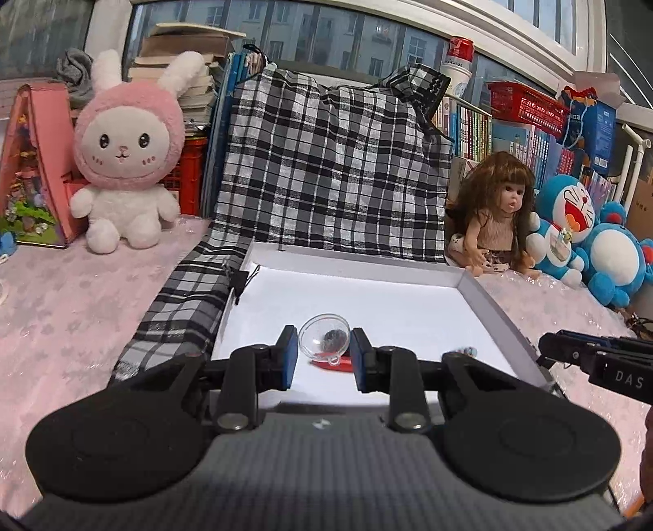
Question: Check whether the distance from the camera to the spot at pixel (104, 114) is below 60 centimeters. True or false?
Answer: True

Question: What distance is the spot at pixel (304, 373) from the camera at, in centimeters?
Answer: It's roughly 23.6 centimeters from the lens.

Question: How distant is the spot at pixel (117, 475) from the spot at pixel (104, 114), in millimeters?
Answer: Around 396 millimeters.

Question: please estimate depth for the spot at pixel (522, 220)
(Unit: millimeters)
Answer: 503 millimeters, roughly.

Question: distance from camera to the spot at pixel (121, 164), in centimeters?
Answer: The camera is 31.1 centimeters from the spot at pixel (121, 164).

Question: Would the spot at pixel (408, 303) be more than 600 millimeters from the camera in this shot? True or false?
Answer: False

